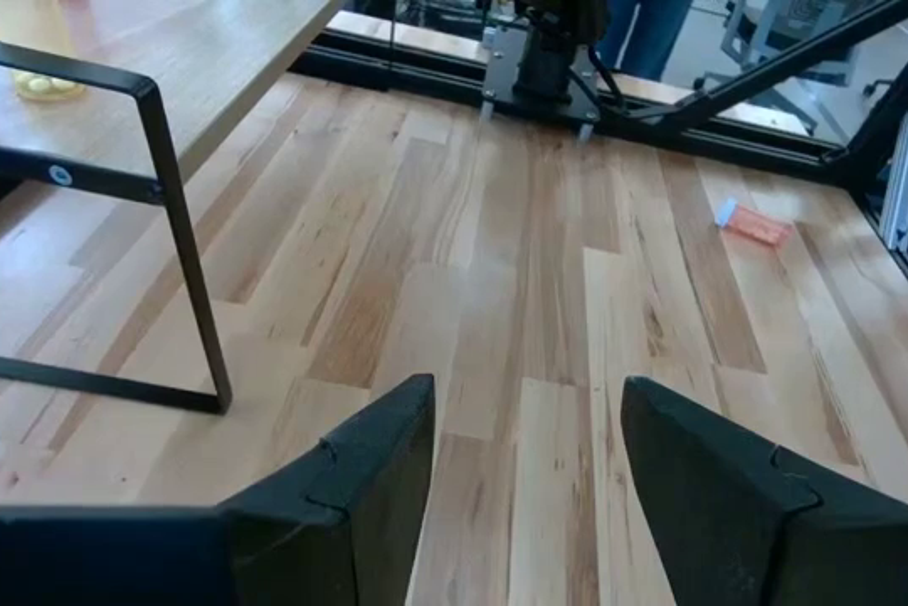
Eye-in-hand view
**Question:** Shift the hand to face the yellow bottle located at (21, 27): how much over and up or down (cm)? Positive means right and up.
**Answer:** -18.4, 8.4

**Question:** Along the approach axis, how far is the yellow bottle located at (21, 27) ahead of the jaws (cm)?
**Answer:** 12.6

